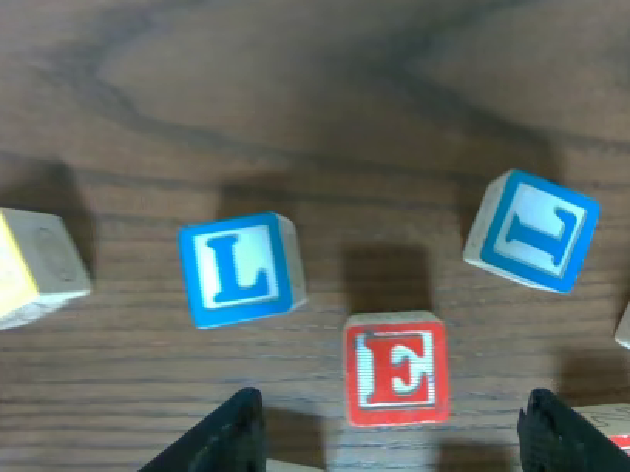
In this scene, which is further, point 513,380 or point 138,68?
point 138,68

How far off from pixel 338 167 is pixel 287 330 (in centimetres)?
6.1

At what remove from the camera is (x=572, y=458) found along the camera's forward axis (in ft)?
0.20

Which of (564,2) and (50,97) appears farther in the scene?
(50,97)

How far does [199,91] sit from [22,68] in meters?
0.06

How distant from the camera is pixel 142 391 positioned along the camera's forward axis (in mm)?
185

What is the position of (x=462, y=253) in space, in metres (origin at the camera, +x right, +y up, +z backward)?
(0.053, -0.006, -0.174)

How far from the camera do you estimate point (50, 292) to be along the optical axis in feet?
0.54

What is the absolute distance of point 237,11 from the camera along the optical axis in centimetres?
18.8

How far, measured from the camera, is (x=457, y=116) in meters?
0.18

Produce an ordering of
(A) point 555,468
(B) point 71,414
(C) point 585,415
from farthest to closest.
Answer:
(B) point 71,414, (C) point 585,415, (A) point 555,468

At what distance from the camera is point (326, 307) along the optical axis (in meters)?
0.18

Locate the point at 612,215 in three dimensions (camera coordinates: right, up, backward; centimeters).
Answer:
(10.7, 0.8, -16.8)

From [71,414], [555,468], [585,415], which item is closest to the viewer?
[555,468]

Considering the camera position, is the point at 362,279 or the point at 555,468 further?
the point at 362,279

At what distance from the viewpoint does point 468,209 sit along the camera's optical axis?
0.17 meters

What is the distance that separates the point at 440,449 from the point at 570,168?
4.37 inches

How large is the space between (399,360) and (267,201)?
0.07 metres

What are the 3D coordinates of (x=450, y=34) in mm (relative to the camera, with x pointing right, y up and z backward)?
(49, 74, -178)

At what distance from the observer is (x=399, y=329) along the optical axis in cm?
14.6

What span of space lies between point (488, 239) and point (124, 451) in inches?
5.68

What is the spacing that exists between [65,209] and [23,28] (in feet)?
0.22

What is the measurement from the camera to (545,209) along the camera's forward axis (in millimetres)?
142
